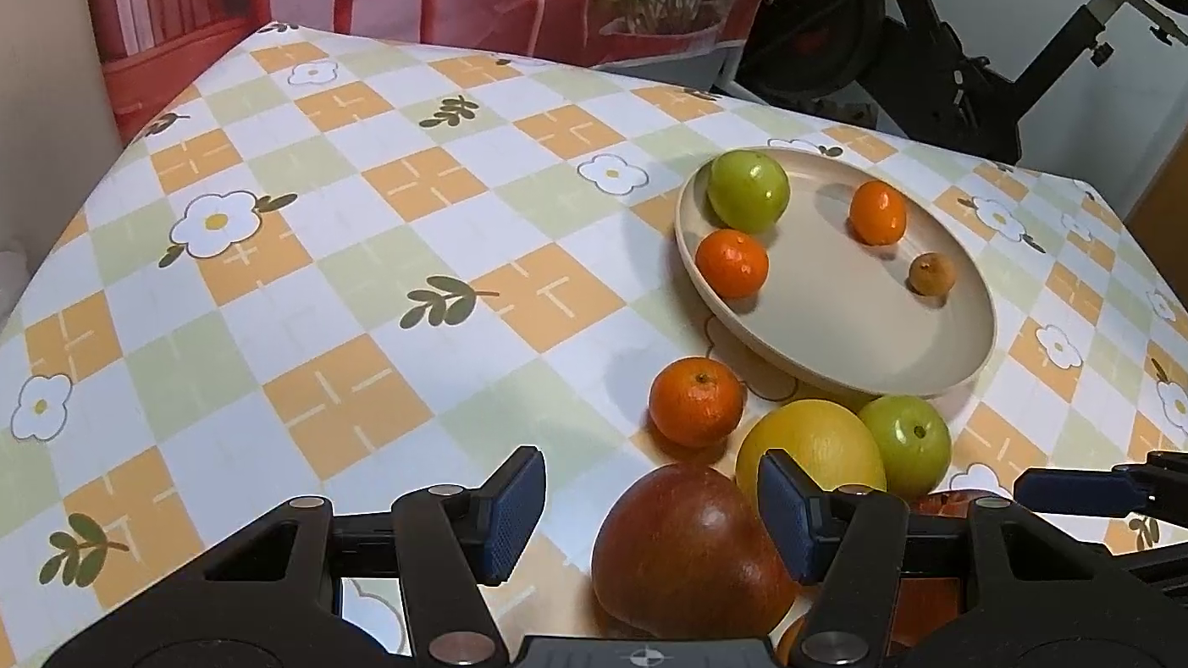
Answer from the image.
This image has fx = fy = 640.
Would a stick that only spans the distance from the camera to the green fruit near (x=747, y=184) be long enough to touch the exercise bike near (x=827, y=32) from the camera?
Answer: No.
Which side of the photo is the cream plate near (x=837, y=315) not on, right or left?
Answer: Left.
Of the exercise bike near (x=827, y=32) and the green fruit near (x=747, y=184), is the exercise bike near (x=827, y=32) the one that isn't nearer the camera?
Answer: Yes.
